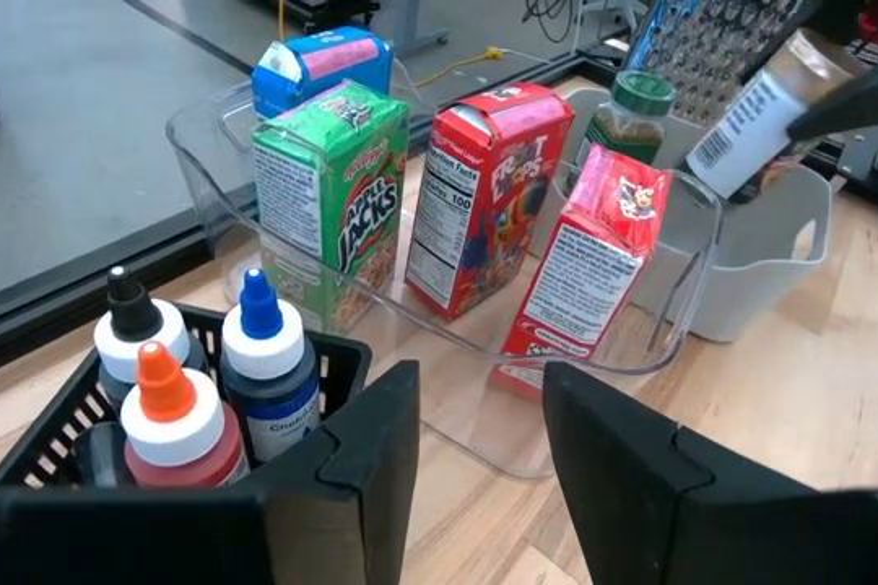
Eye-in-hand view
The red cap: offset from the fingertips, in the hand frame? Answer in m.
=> 0.087 m left / 0.020 m down / 0.034 m forward
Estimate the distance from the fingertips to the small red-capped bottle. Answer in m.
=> around 0.099 m
